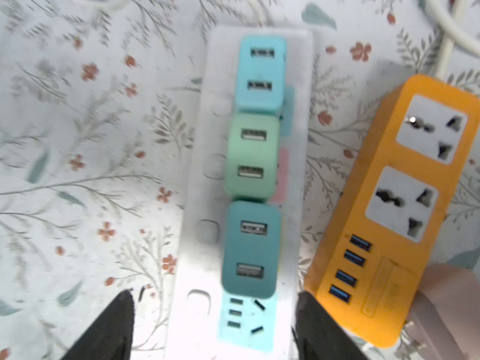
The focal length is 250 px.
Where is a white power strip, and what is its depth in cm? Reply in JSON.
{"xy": [191, 285], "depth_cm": 16.2}
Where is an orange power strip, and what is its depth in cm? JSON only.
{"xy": [399, 196], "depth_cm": 15.6}
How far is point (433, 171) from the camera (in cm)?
15.6
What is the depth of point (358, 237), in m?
0.15
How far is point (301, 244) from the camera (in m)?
0.19
